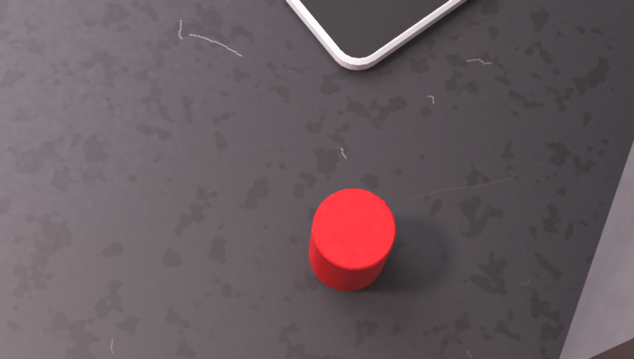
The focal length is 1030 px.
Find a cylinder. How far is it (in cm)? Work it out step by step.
Location: (351, 238)
Edges: (313, 222), (387, 256)
Size in pixels = √((387 - 313)² + (256 - 222)²) = 81 px
Actual size ≈ 2.7 cm
Distance from the camera = focal length · actual size / size in pixels = 1030 · 2.7 / 81 = 34.3 cm
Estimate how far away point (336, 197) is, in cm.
34.1
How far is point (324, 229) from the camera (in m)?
0.338
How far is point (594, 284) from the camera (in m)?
0.357
